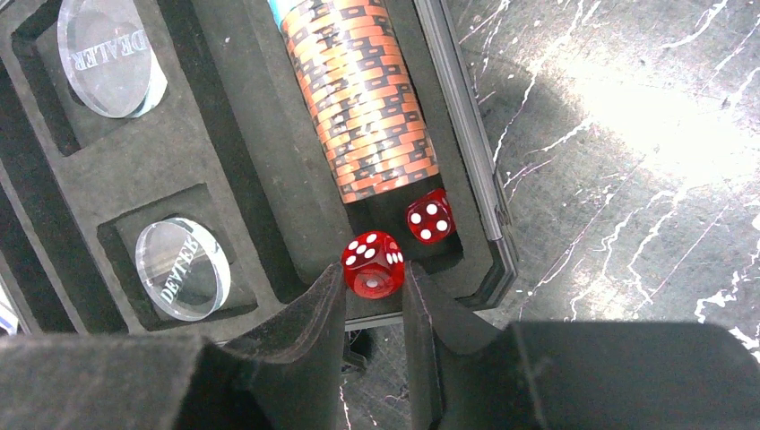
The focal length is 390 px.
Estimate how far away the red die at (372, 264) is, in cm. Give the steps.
Actual size ≈ 2.5 cm
Edges: (367, 232), (379, 298)
Apparent size = sqrt((379 - 367)^2 + (298 - 232)^2) = 67 px
Depth = focal length * actual size / apparent size = 390 * 2.5 / 67 = 14.6 cm
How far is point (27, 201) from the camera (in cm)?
23.5
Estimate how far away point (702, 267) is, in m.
0.168
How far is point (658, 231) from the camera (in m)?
0.170
